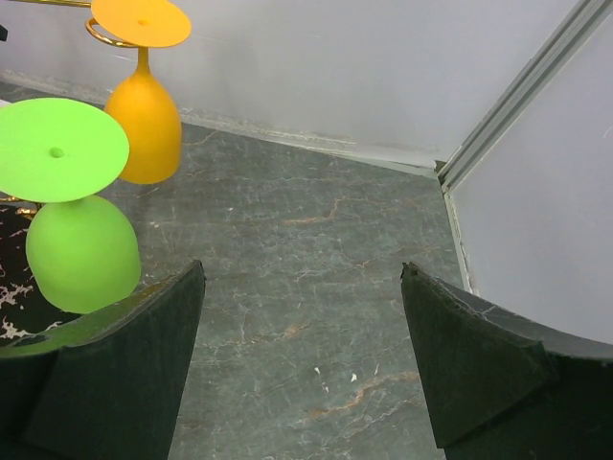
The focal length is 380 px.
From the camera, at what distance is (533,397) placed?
0.064 m

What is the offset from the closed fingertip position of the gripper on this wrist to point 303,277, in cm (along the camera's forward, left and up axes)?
(37.3, 0.3, -4.7)

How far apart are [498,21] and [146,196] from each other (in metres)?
0.544

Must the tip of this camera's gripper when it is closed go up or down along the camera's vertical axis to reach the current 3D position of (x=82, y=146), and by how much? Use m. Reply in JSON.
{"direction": "up", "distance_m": 0.066}

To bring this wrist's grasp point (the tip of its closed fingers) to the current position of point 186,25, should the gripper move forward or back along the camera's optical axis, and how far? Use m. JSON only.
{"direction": "forward", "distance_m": 0.163}

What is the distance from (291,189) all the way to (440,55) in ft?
0.974

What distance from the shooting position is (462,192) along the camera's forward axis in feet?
2.331

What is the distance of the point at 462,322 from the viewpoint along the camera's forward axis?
93 millimetres

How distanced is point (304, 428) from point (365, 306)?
179 mm

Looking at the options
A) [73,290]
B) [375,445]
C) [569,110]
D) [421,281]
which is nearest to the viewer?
[421,281]

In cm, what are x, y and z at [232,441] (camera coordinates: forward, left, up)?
(39.2, 7.8, -22.2)

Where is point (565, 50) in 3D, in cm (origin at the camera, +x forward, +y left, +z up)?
(50.9, -35.7, 24.9)

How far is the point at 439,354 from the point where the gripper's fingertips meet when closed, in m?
0.061

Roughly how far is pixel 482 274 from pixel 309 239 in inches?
11.76

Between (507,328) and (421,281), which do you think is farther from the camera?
(421,281)

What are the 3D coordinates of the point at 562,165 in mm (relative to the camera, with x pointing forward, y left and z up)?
(497, -345, 89)

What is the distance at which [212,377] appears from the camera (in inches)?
16.61

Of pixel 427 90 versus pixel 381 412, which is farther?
pixel 427 90

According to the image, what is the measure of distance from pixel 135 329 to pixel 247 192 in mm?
501

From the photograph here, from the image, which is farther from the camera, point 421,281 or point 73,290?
point 73,290

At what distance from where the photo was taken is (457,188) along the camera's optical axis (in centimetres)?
72.3

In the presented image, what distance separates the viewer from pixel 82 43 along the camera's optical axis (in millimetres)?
526

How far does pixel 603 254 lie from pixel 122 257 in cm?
50.3

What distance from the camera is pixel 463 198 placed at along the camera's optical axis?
704 mm

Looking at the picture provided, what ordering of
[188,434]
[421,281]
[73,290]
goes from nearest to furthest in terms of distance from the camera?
[421,281], [73,290], [188,434]

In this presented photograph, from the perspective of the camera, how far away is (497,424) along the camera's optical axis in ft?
0.253

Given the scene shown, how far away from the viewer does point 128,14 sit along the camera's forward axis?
295 millimetres
